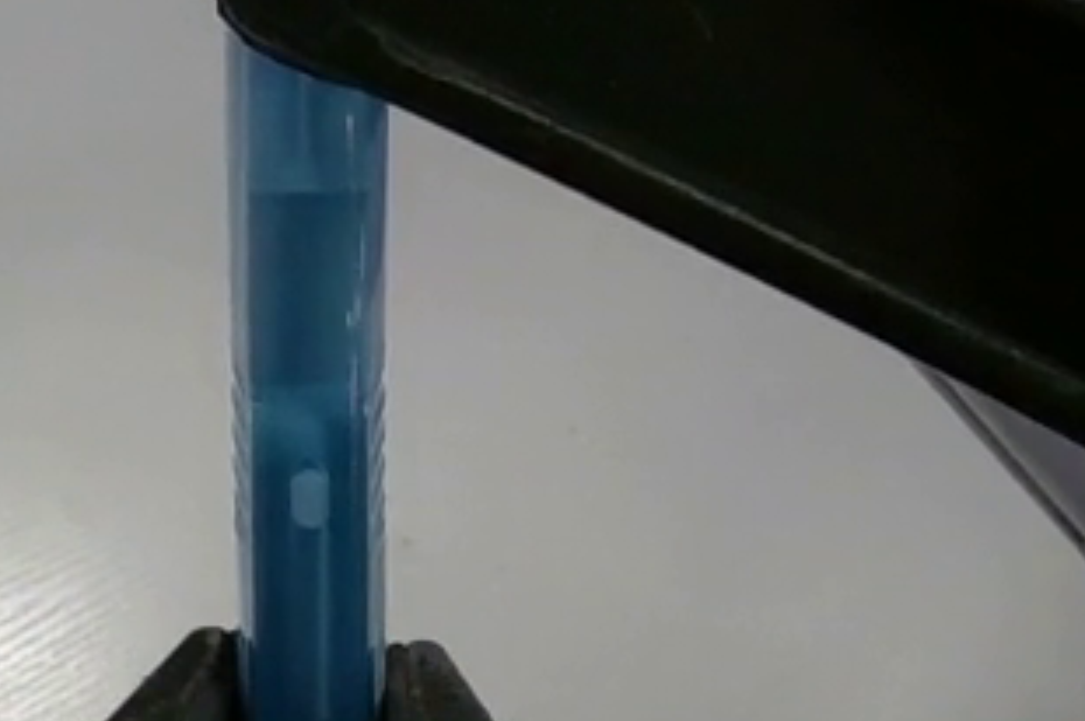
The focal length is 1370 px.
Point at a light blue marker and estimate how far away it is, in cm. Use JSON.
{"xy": [302, 134], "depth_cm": 10.1}
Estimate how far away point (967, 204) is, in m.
0.098
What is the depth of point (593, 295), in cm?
54.1
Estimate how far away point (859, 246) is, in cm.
9.9
